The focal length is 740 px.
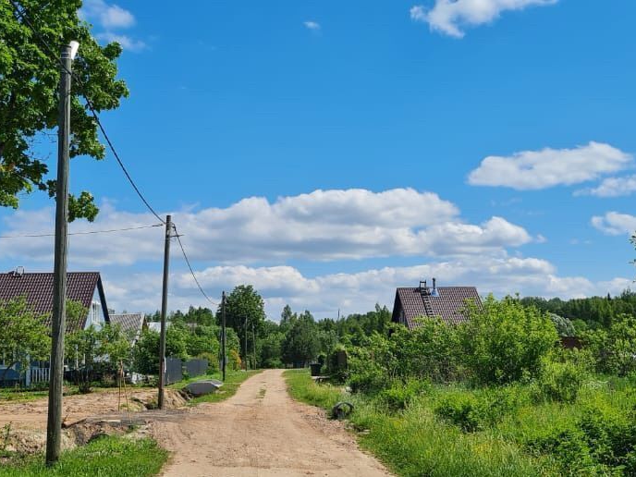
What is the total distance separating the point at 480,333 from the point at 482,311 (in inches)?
98.5

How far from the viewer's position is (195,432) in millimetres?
18216

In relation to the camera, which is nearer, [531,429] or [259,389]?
[531,429]

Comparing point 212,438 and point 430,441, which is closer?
point 430,441

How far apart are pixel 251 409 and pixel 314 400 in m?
3.97

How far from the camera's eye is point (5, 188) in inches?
614

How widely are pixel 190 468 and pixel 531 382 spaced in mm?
13226

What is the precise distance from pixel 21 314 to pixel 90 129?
807 inches

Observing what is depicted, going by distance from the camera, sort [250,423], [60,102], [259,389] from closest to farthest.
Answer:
[60,102] → [250,423] → [259,389]

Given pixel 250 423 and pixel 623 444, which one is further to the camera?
pixel 250 423

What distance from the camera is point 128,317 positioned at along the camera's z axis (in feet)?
212

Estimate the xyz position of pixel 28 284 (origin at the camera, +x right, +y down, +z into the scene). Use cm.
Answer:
(-1926, 306, 5028)

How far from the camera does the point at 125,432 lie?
17521mm

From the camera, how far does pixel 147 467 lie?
1248cm

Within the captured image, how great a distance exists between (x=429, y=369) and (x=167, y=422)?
12586 mm

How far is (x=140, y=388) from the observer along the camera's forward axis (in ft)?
128

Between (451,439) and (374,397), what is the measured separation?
1123 centimetres

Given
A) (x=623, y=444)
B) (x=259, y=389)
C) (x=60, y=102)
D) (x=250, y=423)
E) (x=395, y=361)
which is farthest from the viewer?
(x=259, y=389)

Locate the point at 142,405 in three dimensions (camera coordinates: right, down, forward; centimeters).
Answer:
(-646, 619, 2770)

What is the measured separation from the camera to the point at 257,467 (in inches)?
505

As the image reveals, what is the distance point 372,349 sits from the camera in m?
32.0

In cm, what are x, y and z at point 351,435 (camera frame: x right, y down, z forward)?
(82, 472, 1757)

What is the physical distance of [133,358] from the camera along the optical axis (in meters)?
45.3
